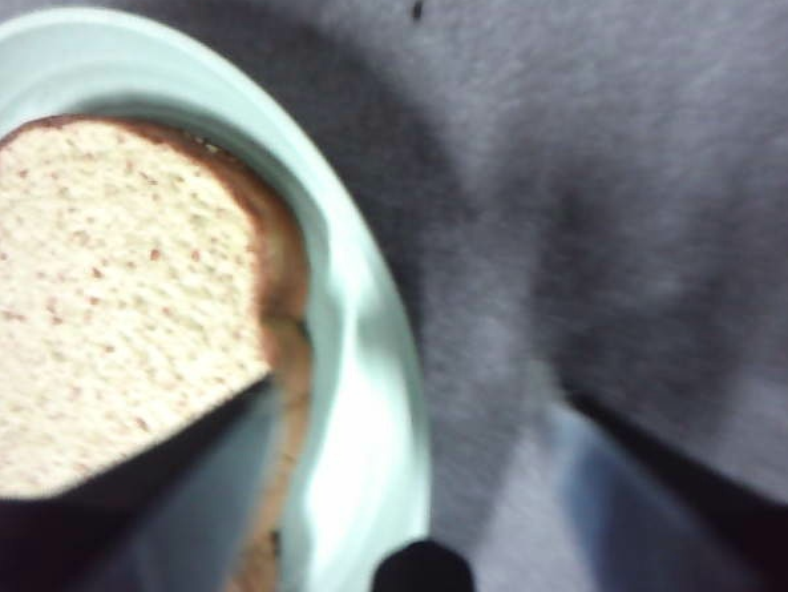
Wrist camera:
Q1. Alignment to the bread, two components please: lateral and vertical.
A1. Left: 2.6 in, up: 0.8 in.

Q2. Gripper needs to face the plate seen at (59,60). What's the shift across and up/down?
A2. Left: 3.5 in, up: 2.6 in.

Q3. How far in front of the end effector tip, along its axis, is the plate?
A3. 1.7 in.

